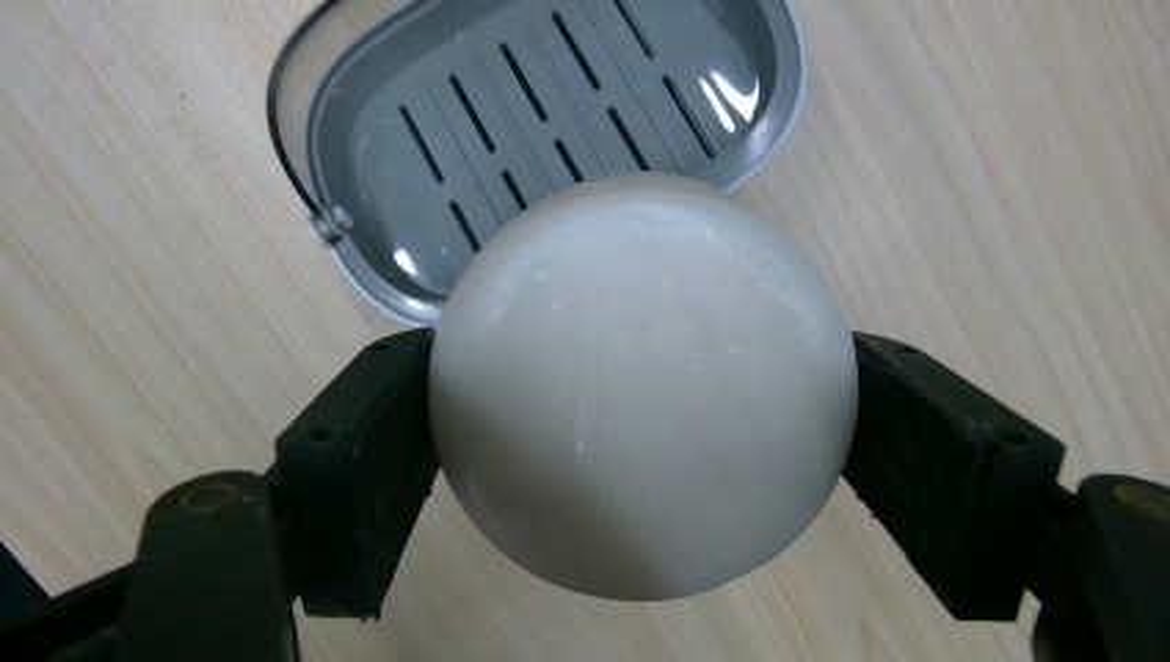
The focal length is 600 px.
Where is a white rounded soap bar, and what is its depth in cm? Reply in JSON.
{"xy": [644, 365], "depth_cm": 7.4}
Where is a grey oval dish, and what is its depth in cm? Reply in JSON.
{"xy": [456, 106], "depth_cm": 18.4}
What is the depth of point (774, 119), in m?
0.186
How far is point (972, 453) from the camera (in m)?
0.067
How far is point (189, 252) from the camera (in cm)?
20.0
